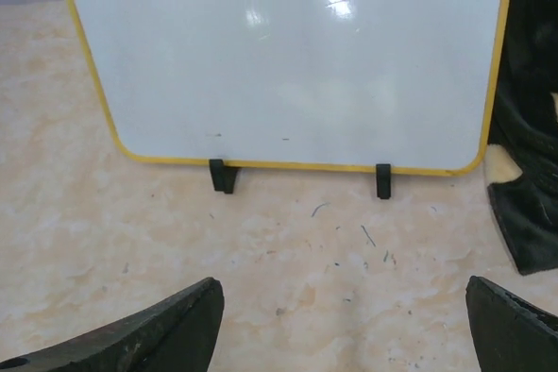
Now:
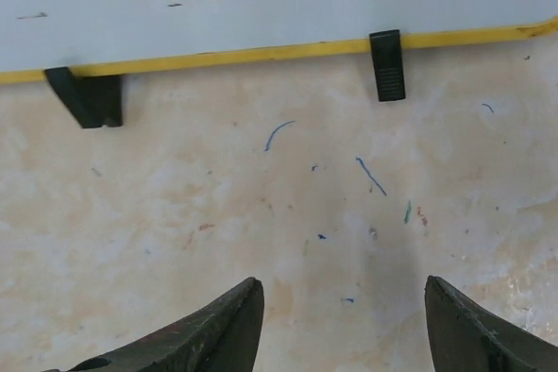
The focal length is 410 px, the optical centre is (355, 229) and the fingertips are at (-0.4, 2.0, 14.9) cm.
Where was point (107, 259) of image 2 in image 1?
[207, 263]
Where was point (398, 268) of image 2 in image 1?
[377, 285]
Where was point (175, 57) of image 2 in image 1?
[277, 162]
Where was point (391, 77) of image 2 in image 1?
[384, 186]
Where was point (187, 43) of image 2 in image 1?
[282, 156]
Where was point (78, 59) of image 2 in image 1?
[226, 157]
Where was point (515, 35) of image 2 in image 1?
[445, 173]
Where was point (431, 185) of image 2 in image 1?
[400, 243]
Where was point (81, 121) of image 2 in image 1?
[216, 188]
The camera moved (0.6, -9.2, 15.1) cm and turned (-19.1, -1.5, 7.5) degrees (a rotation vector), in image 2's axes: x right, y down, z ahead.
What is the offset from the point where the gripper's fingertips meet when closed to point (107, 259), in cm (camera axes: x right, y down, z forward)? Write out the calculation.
In image 1: (207, 263)
Lens distortion: small
Without the rotation = (207, 263) rotated by (19.1, 1.5, -7.5) degrees = (213, 144)
Parallax in y = 144 - 259 = -115 px
Pixels from centre = 144 - 229 = -85 px
Depth = (focal length · move down - pixels from centre · move ahead) / parallax = (410 · (-9.2) - (-85) · 15.1) / (-115) = (-3772 - (-1283.5)) / (-115) = -2488.5 / (-115) = 21.6 cm
Right of the camera ≈ -13.2 cm
Down from the camera ≈ 1.6 cm
Offset = (right, down, depth) - fingertips = (-13.2, 1.6, 21.6) - (-0.4, 2.0, 14.9) = (-12.8, -0.4, 6.7) cm
Is that point where the fingertips would close? no
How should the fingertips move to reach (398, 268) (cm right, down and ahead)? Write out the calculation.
In image 1: (377, 285)
Lens distortion: small
Without the rotation = (377, 285) rotated by (19.1, 1.5, -7.5) degrees = (386, 143)
Parallax in y = 143 - 268 = -125 px
Pixels from centre = 143 - 229 = -86 px
Depth = (focal length · move down - pixels from centre · move ahead) / parallax = (410 · (-9.2) - (-86) · 15.1) / (-125) = (-3772 - (-1298.6)) / (-125) = -2473.4 / (-125) = 19.8 cm
Right of the camera = (x - centre x) · depth / focal length = (398 - 355) · 19.8 / 410 = 2.1 cm
Down from the camera = (y - centre y) · depth / focal length = (268 - 229) · 19.8 / 410 = 1.9 cm
Offset = (right, down, depth) - fingertips = (2.1, 1.9, 19.8) - (-0.4, 2.0, 14.9) = (2.5, -0.1, 4.9) cm
Is that point where the fingertips would close? no
